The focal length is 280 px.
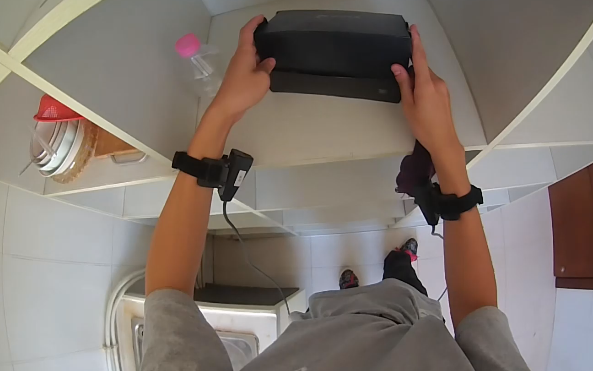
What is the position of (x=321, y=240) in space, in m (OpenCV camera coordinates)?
(0.133, 0.285, 1.460)

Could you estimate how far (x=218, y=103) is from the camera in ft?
1.032

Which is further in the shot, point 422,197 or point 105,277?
point 105,277

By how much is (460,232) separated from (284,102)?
1.040 feet

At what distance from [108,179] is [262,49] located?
39.4 cm

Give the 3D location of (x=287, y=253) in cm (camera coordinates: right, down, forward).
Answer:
(-4.7, 36.3, 149.0)

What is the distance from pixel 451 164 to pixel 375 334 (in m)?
0.254

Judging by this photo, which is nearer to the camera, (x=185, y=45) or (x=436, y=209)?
(x=185, y=45)

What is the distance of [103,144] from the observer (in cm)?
45.7

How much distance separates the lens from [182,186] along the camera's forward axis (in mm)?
319

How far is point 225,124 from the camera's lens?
1.065ft

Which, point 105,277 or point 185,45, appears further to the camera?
point 105,277

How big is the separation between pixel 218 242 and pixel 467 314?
142.1 centimetres

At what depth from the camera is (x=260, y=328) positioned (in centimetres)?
70.5

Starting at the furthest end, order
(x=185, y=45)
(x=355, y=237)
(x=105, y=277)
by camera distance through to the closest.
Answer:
(x=355, y=237)
(x=105, y=277)
(x=185, y=45)

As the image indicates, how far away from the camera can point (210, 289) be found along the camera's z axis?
151.1 centimetres

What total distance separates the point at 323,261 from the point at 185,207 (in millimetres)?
1230

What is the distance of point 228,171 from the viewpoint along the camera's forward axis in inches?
14.41

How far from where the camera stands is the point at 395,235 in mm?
1440

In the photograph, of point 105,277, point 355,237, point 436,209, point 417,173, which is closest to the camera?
point 436,209

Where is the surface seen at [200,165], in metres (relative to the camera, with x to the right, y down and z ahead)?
(-0.114, -0.024, 0.320)

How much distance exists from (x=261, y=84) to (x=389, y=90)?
0.583 feet

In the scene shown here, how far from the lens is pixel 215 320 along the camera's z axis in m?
0.728
